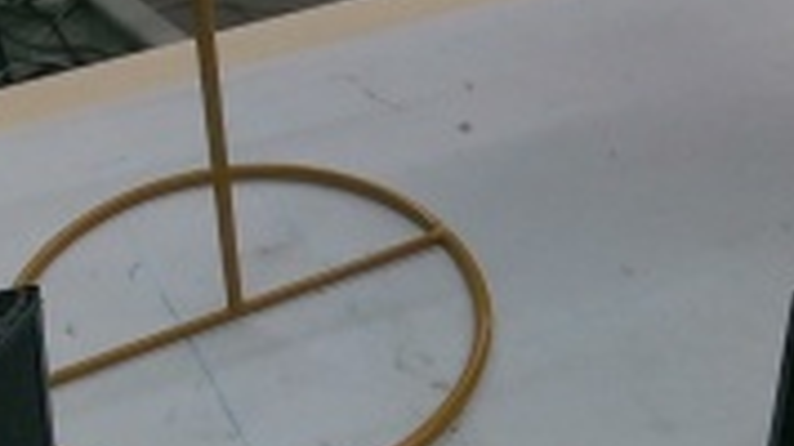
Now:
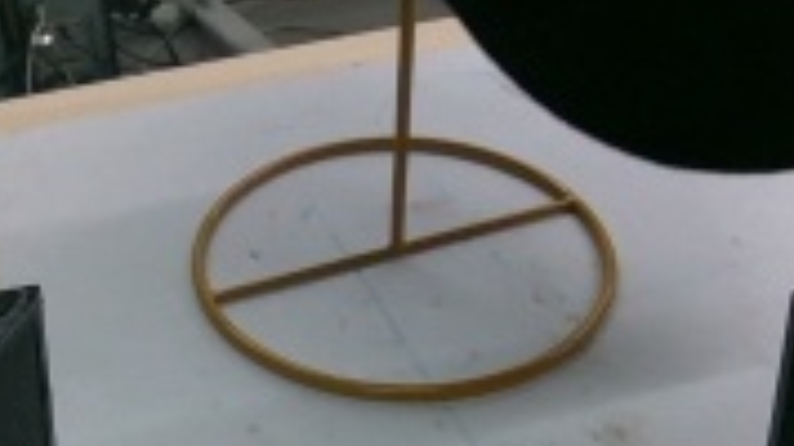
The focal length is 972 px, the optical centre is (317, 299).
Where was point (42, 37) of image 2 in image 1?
out of view
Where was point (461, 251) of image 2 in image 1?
[313, 307]
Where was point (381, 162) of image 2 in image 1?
[223, 198]
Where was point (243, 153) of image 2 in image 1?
[63, 197]
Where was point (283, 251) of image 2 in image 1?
[103, 323]
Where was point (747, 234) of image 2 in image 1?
[639, 260]
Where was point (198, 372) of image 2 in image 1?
out of view
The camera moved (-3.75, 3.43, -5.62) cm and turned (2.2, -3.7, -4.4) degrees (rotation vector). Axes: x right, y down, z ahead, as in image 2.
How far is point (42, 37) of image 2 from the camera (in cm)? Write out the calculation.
In image 1: out of view, so can't triangulate
Estimated depth ≈ 161.8 cm
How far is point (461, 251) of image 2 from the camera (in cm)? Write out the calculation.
In image 1: (313, 307)
Lens distortion: small
Without the rotation = (313, 307) rotated by (-2.2, 3.7, 4.4) degrees = (374, 346)
Parallax in y = 346 - 251 = 95 px
Pixels from centre = 346 - 299 = 47 px
Depth = (focal length · move down - pixels from centre · move ahead) / parallax = (972 · 3.43 - 47 · (-5.62)) / 95 = (3333.96 - (-264.14)) / 95 = 3598.1 / 95 = 37.9 cm
